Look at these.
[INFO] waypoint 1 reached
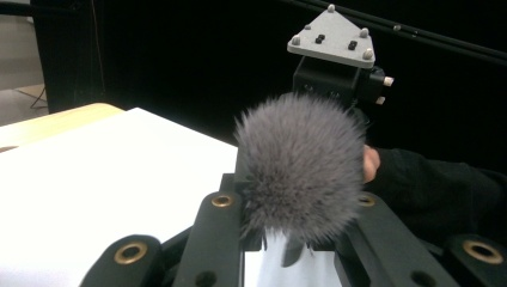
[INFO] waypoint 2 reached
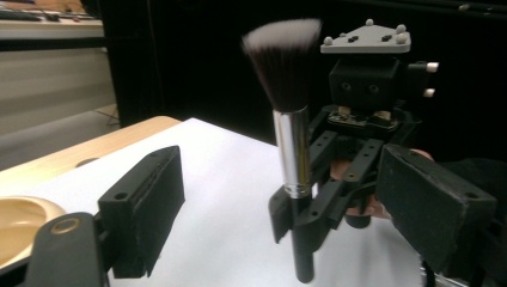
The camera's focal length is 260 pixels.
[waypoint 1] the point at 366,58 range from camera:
16.3 centimeters
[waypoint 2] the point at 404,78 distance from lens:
17.8 centimeters
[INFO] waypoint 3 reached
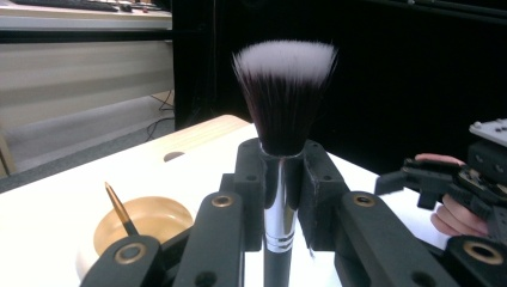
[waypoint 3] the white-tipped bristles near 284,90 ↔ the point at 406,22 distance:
109.7 centimeters
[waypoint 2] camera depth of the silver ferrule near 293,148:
11.2 centimeters
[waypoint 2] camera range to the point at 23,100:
124.6 centimeters
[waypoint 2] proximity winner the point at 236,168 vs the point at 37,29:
the point at 236,168
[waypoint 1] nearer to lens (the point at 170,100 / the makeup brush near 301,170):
the makeup brush near 301,170
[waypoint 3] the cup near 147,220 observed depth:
25.0 centimeters
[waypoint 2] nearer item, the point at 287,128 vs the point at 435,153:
the point at 287,128
